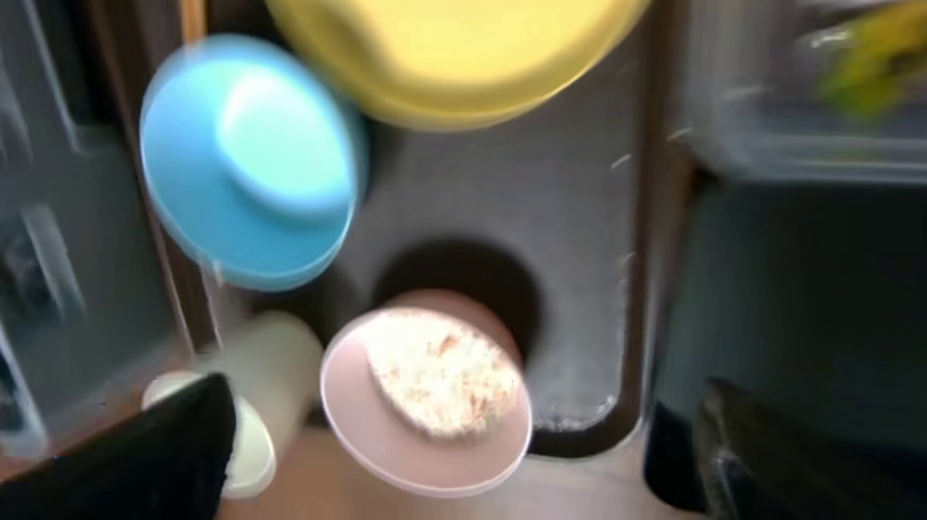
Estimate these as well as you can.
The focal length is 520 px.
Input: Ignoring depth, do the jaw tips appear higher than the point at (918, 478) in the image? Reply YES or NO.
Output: YES.
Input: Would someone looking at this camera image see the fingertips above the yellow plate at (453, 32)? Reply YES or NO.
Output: NO.
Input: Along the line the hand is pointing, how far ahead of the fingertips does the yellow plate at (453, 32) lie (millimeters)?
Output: Roughly 199 millimeters.
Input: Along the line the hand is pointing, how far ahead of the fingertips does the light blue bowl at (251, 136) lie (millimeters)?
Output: Roughly 222 millimeters.
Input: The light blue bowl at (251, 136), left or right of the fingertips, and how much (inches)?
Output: 4.8 inches to the left.
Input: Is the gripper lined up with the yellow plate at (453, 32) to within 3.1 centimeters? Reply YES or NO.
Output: NO.
